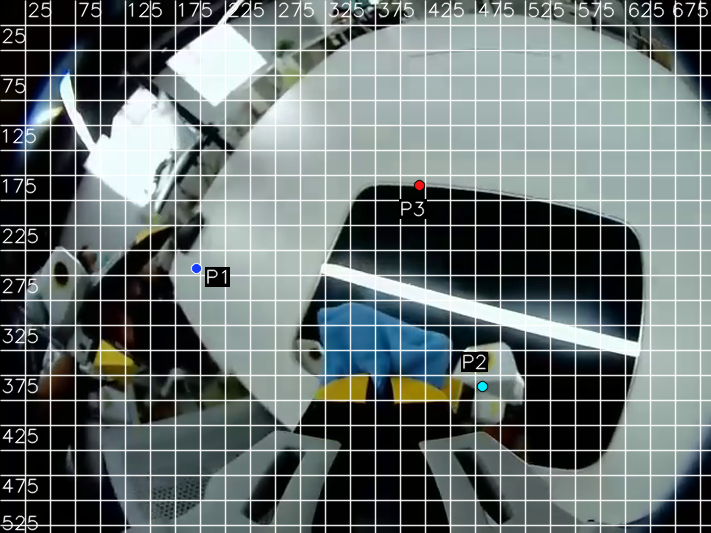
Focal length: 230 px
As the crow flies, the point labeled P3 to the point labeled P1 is 0.395m.
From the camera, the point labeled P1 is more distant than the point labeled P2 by 0.241m.
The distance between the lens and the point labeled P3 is 0.175m.
